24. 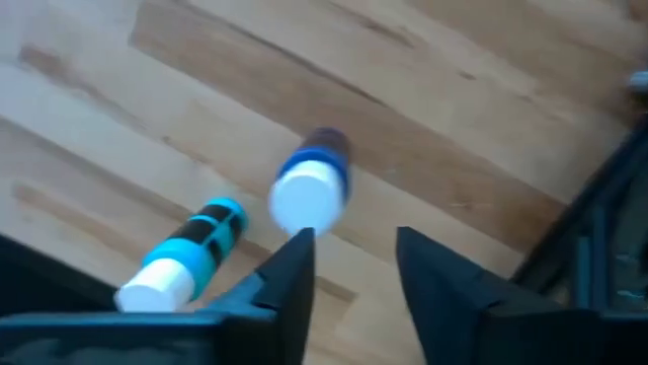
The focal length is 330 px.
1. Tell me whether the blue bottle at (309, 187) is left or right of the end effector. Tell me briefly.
I'm going with left.
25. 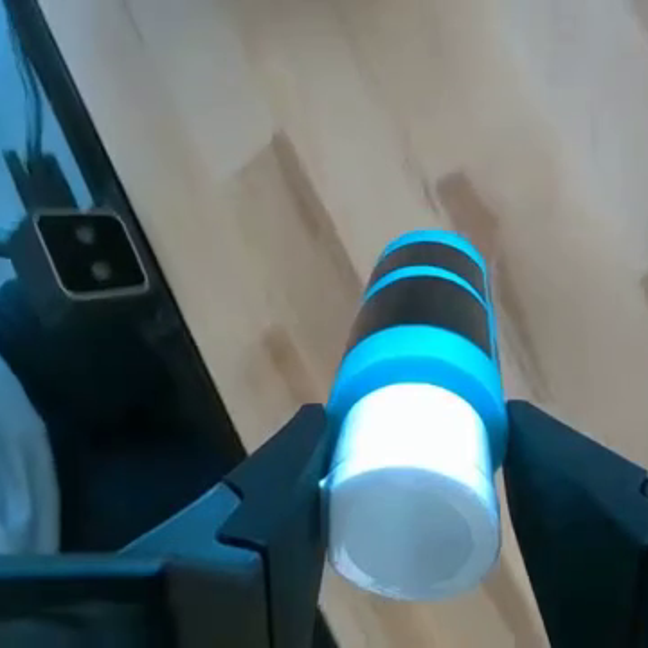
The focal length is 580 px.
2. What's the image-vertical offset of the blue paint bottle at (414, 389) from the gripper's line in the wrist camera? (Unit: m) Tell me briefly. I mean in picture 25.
Estimate: 0.013 m up.
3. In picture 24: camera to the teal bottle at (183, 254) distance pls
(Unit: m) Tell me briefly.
Roughly 0.164 m from the viewpoint.
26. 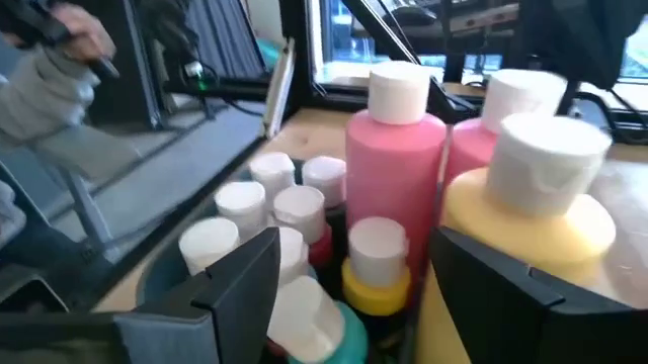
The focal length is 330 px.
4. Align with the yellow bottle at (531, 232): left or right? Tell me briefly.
I'd say right.
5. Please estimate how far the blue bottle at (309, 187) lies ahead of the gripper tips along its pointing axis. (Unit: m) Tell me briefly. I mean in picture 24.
The blue bottle at (309, 187): 0.018 m.
